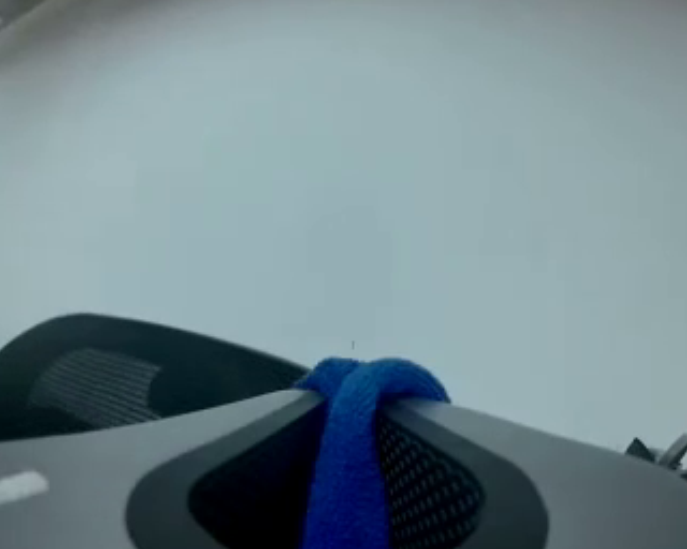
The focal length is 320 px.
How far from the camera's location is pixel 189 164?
0.768 metres

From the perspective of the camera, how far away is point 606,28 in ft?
1.970

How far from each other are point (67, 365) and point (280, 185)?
57.7cm

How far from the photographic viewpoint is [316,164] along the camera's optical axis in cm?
69.7

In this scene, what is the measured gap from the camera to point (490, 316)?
1.902 feet

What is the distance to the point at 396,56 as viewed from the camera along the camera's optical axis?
708 millimetres

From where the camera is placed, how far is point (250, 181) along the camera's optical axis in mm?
723

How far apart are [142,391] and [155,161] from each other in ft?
2.651

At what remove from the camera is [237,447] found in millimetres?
73

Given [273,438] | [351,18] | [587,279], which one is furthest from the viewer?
[351,18]

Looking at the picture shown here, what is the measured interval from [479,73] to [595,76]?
312 millimetres

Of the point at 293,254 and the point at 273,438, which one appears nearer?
the point at 273,438

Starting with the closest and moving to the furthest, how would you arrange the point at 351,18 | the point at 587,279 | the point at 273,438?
the point at 273,438
the point at 587,279
the point at 351,18

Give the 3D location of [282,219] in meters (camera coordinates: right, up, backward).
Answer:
(-0.134, 0.118, -0.690)

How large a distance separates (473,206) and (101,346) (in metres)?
0.629

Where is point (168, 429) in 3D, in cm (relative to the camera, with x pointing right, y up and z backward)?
(-4.5, -4.1, -7.5)

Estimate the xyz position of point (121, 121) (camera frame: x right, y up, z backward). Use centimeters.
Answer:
(-73.2, 48.3, -86.3)

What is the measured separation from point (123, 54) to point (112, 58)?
2.43 inches

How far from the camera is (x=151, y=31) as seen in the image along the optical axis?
919 millimetres

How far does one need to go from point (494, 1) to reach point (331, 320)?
0.974m

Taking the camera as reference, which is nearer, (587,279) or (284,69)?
(587,279)

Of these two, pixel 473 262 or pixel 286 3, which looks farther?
pixel 286 3

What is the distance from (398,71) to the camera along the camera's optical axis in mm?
699
